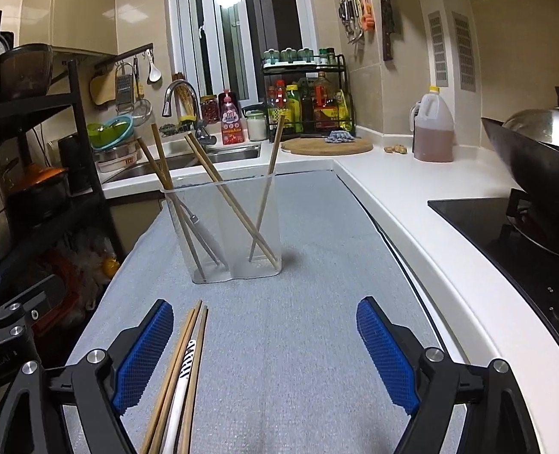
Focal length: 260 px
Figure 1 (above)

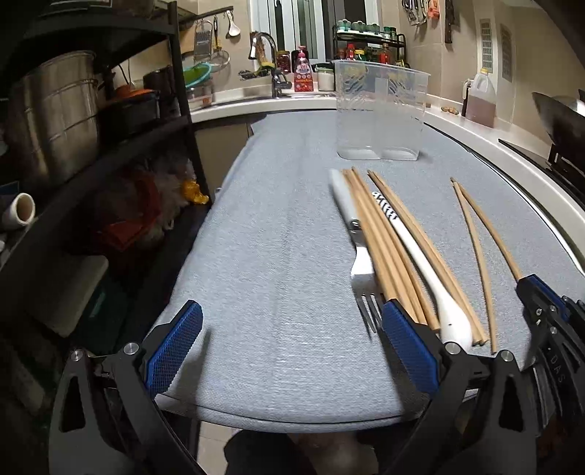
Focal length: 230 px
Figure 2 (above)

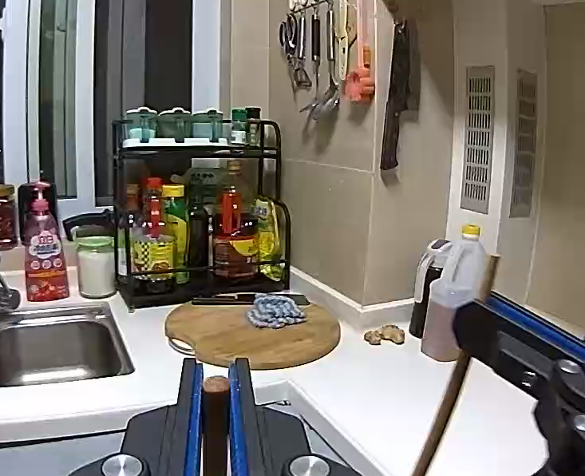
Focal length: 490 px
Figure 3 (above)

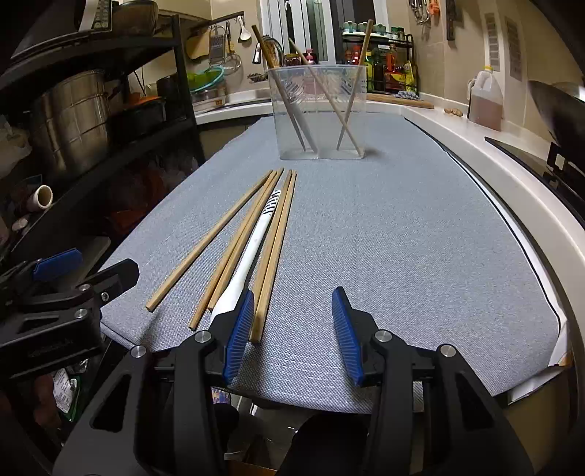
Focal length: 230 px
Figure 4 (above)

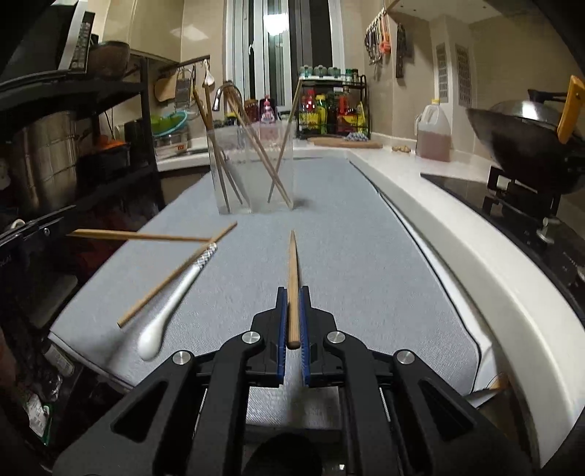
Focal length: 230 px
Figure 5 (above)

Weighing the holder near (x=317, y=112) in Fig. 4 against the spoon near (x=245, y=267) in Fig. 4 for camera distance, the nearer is the spoon.
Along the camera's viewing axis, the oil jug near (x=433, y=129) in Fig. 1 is 682 mm out.
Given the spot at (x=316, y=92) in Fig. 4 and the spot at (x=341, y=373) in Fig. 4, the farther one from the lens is the spot at (x=316, y=92) in Fig. 4.
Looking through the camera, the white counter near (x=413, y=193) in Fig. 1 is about 500 mm away.
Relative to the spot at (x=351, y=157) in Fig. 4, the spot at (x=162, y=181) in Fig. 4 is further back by 430 mm.
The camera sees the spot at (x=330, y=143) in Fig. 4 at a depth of 331 mm.
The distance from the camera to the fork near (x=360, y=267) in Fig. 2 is 158 mm.
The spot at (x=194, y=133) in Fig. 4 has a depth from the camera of 803 mm.
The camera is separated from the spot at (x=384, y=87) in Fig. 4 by 909 mm.
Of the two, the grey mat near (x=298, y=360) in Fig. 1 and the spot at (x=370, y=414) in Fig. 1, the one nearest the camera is the spot at (x=370, y=414) in Fig. 1.
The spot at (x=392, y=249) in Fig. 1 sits 411 mm from the camera.
